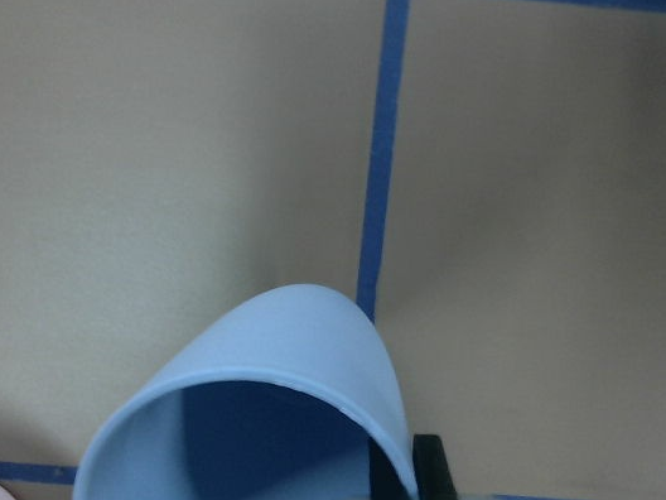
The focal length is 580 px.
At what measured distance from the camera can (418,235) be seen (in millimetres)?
258

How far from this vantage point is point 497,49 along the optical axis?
0.243m

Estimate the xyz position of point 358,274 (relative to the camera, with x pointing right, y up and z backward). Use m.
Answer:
(0.012, -0.011, -0.262)

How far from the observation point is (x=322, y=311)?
213 millimetres

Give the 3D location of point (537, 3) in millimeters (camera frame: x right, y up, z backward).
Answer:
(85, 102, -239)

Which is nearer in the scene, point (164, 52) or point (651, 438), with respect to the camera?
point (164, 52)

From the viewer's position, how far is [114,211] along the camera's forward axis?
0.260 metres

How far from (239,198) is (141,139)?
1.88 inches

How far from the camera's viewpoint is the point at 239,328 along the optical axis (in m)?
0.176

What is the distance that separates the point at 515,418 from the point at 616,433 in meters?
0.050

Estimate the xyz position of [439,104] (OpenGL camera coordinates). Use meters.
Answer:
(0.045, 0.062, -0.248)

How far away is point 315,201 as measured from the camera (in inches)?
10.11

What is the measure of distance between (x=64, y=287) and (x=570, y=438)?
245 mm

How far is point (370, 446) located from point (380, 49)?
0.544ft

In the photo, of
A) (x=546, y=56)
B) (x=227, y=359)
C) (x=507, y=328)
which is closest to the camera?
(x=227, y=359)

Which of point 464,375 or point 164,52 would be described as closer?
point 164,52

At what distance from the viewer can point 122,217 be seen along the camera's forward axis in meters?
0.260

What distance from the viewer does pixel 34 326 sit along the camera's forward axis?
27.0 centimetres

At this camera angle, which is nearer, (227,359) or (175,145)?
(227,359)

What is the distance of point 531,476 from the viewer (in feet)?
0.911

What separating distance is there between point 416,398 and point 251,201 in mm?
119

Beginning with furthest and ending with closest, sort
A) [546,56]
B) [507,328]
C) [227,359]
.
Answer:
[507,328]
[546,56]
[227,359]

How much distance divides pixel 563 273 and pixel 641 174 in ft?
0.178
